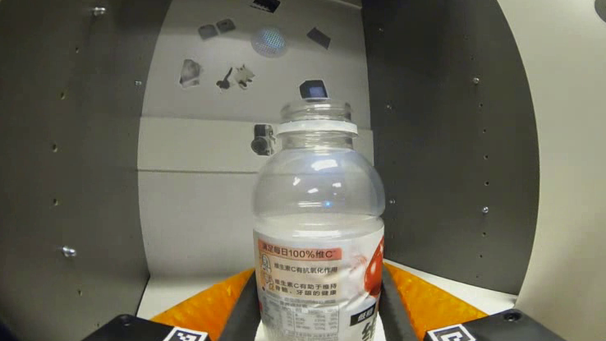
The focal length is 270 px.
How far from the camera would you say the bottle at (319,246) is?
0.098 meters
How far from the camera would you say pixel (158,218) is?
0.314 meters
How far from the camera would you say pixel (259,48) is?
0.368 meters
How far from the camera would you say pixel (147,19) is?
0.231 meters
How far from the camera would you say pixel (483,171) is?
0.238 meters
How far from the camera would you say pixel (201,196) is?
0.339 meters
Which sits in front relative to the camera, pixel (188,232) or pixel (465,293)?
pixel (465,293)
